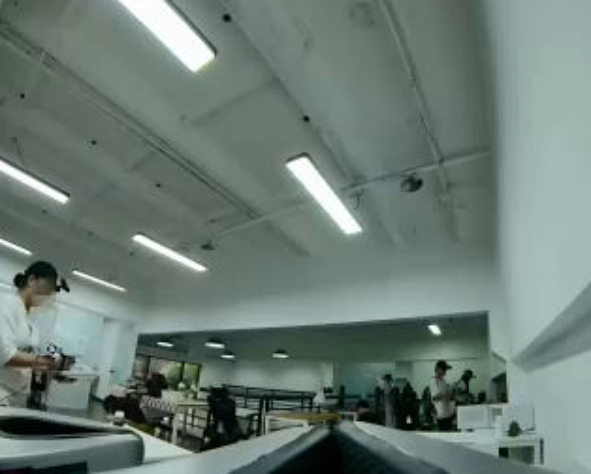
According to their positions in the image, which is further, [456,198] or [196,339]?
[196,339]

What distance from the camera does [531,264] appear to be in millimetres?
1268

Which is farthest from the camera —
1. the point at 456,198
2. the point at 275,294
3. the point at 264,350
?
the point at 264,350

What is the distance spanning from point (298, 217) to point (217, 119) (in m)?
1.664

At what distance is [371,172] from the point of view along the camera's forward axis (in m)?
2.840

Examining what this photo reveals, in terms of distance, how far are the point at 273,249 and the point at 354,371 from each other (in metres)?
2.793

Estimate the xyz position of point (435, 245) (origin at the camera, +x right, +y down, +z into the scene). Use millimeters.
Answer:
(1879, 77, 3557)

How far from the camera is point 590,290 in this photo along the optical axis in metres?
0.620

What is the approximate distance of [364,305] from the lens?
3.760m

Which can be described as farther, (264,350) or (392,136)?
(264,350)

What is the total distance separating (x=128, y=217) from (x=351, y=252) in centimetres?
375.3

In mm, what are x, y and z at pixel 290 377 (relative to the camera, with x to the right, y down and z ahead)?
(-143, 2691, 5098)

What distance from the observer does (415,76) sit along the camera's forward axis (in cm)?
167.8

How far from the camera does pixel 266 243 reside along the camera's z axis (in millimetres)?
4831

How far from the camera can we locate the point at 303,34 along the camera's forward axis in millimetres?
1805

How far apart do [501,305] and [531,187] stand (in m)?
2.286

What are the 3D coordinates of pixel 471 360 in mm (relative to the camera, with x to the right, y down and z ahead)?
(3256, 2243, 4344)

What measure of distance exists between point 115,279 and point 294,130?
586.7 centimetres

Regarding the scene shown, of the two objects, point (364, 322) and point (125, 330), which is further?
point (125, 330)

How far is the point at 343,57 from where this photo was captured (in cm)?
189.2

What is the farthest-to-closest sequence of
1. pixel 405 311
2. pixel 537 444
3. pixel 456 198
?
pixel 405 311, pixel 456 198, pixel 537 444

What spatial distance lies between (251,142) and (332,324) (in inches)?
103.47

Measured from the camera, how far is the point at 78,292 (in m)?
5.613
